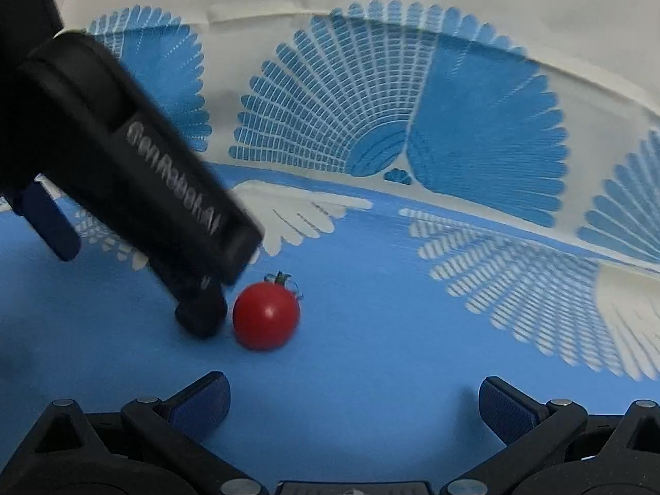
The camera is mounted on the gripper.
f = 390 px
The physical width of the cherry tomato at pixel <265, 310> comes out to 32 mm.
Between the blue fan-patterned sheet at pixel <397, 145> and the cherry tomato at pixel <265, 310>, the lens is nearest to the cherry tomato.
